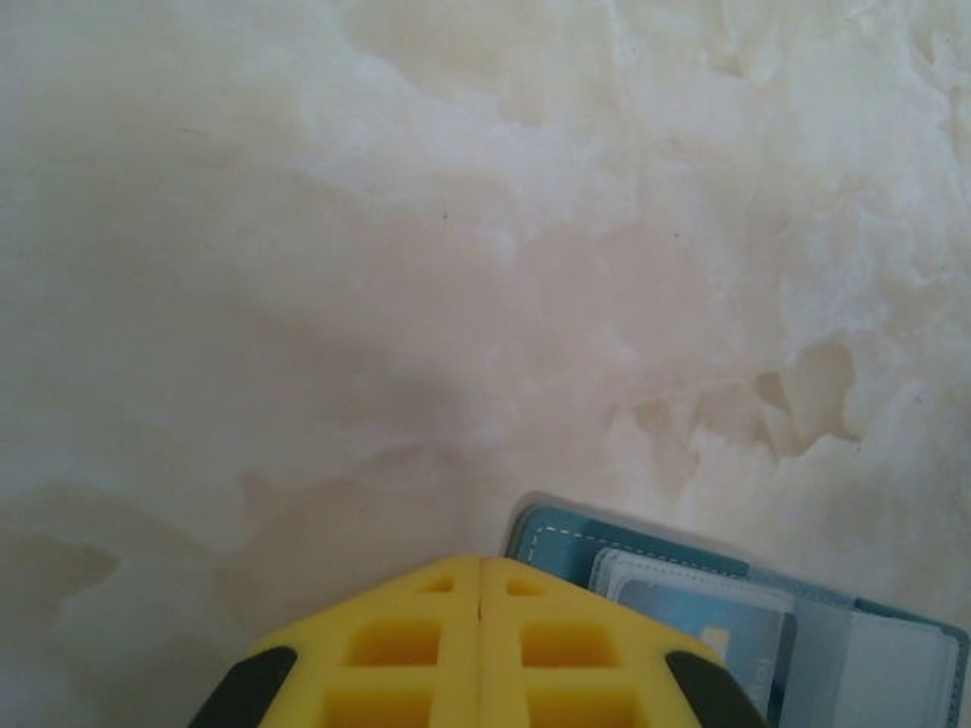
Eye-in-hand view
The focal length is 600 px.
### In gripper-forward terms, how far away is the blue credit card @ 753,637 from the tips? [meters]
Approximately 0.014 m.

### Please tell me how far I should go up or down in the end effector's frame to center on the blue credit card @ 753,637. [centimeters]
Move 2.8 cm down.

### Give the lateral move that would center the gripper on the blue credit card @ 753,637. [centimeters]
About 5.5 cm right.

